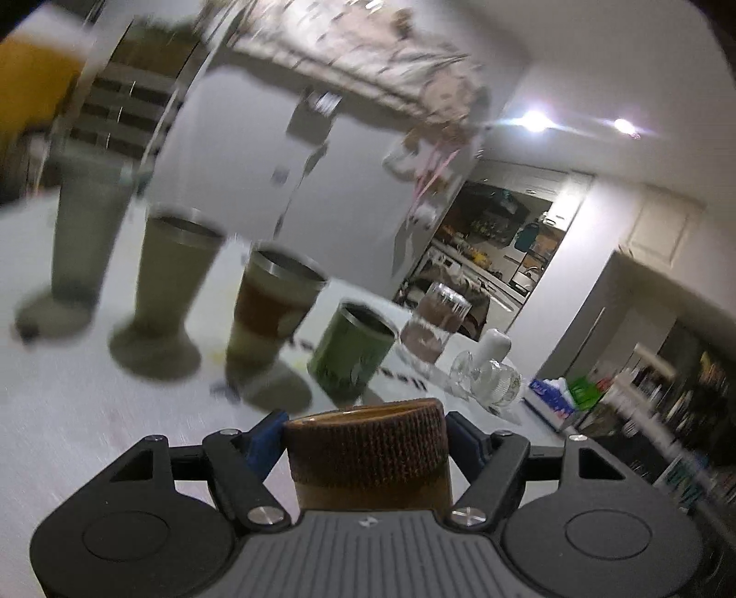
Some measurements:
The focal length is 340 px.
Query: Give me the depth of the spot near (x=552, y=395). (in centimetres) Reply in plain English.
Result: Maybe 58.8cm.
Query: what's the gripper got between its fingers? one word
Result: Cup
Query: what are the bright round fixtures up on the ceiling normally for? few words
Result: Lighting the room
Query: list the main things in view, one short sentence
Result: There's a row of cups, a few jars, a blue and white box, a white table, cabinets and ceiling lights.
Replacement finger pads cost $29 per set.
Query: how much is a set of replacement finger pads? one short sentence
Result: A set of replacement finger pads costs $29.
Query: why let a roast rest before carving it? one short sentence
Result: Resting helps the meat hold onto its juices when it's cut.
